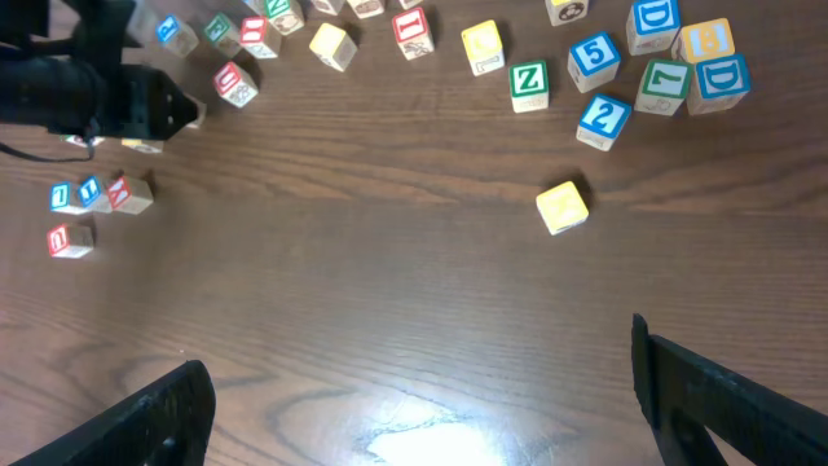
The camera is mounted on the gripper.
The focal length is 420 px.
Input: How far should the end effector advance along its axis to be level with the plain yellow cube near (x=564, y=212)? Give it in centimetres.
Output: Close to 22.9 centimetres.
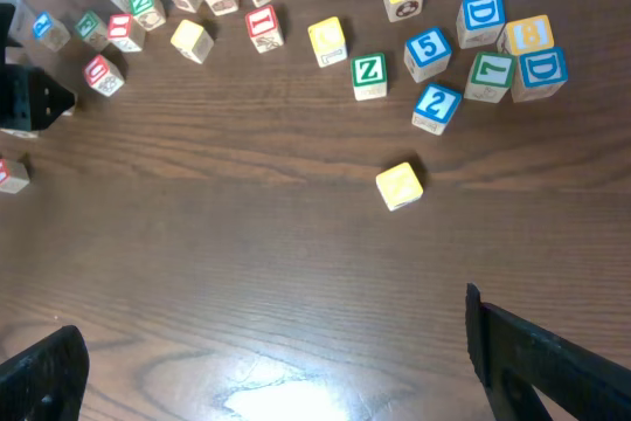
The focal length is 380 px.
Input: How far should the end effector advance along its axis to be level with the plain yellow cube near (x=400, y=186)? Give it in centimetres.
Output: Close to 23.3 centimetres.
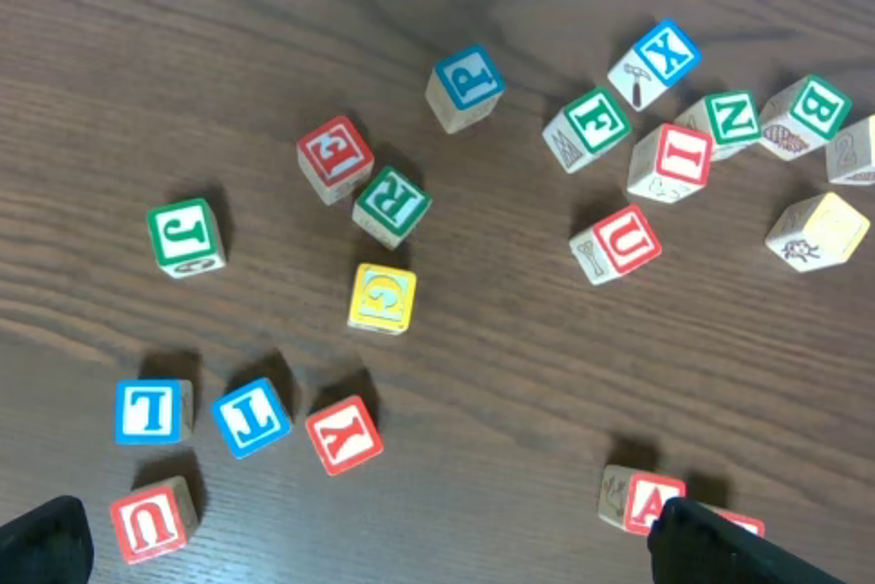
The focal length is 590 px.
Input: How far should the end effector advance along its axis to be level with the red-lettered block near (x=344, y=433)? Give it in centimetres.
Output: Close to 16.3 centimetres.
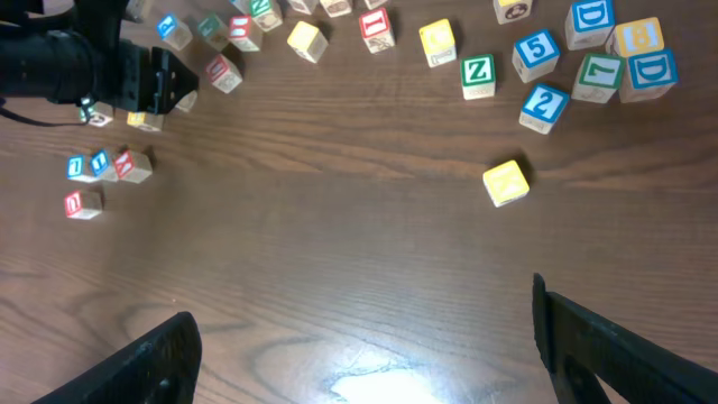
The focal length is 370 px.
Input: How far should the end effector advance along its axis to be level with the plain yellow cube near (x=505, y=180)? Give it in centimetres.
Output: Close to 22.9 centimetres.
